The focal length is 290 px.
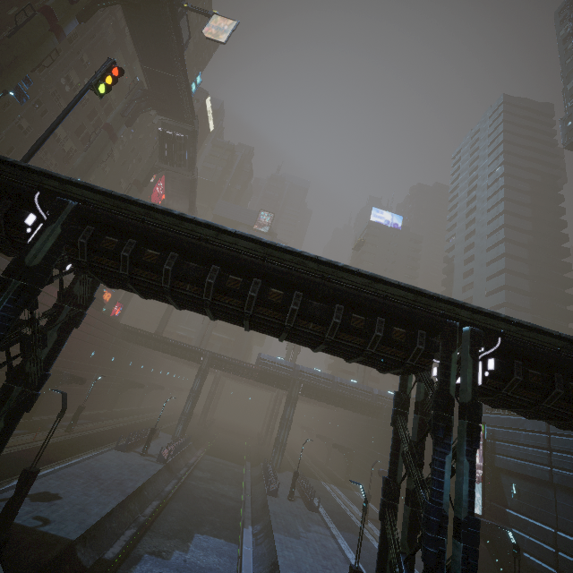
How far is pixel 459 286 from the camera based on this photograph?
56562mm

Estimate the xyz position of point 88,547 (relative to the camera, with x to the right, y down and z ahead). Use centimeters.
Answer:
(-951, 1251, 1373)

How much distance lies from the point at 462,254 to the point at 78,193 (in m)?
66.0

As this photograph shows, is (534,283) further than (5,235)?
Yes

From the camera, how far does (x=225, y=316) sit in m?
9.97

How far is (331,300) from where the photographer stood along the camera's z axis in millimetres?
9062

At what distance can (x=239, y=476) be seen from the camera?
115ft

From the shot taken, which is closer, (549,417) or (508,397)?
(508,397)

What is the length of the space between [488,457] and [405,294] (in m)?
21.6

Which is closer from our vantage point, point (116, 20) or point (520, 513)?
point (520, 513)

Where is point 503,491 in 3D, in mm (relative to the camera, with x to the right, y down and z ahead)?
(15393, 14504, 20312)

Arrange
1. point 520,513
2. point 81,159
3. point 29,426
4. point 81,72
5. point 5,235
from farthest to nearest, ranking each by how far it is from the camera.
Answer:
1. point 81,72
2. point 81,159
3. point 29,426
4. point 520,513
5. point 5,235

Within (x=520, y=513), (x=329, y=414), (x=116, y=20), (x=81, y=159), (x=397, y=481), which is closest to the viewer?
(x=397, y=481)

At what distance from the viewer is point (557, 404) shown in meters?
9.02

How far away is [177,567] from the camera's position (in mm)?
15109

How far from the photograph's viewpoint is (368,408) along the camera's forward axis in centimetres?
4141

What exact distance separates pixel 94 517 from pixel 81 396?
26761 millimetres

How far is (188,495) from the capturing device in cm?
2469

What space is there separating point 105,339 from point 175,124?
3076 cm

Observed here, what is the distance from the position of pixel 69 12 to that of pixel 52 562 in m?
38.6

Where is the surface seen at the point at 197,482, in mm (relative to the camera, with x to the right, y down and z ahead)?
(-8896, 19535, 28609)

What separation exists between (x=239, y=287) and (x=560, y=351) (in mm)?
10334

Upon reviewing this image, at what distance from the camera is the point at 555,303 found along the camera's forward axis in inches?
1837
